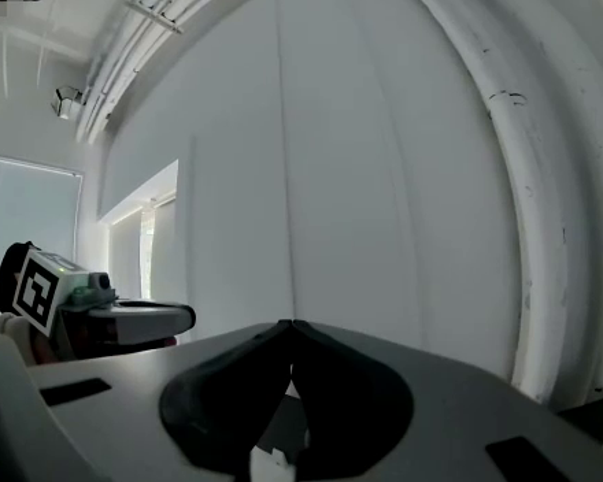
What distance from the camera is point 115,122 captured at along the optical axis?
80.04 inches

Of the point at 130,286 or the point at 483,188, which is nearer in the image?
the point at 483,188

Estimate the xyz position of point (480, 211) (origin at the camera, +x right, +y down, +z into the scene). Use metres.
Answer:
(0.357, -0.051, 0.341)

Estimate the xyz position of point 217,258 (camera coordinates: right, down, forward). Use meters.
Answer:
(-0.291, 0.063, 0.685)

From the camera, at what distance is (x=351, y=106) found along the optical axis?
47.0 cm

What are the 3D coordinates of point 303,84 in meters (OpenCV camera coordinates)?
(0.011, -0.486, 0.540)

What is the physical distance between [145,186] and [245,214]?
99.0 cm

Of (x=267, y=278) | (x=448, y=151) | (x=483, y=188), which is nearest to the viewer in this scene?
(x=483, y=188)

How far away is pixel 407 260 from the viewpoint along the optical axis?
412 millimetres

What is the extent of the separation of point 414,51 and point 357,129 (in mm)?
285

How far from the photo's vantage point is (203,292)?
715mm

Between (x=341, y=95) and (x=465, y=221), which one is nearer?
(x=465, y=221)

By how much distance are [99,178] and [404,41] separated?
3.336 metres

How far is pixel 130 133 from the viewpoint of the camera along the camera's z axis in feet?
4.685

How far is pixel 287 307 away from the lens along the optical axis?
54.6 cm

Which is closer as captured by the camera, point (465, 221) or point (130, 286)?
point (465, 221)

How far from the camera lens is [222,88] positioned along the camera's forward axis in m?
0.735

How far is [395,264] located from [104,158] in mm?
3445

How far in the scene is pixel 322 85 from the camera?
0.509 metres

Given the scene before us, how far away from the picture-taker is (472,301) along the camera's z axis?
0.346m

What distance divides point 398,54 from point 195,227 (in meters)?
0.891

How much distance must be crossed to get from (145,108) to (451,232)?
216.5cm

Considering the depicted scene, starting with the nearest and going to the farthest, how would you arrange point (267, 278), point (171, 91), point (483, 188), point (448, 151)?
point (483, 188), point (448, 151), point (267, 278), point (171, 91)
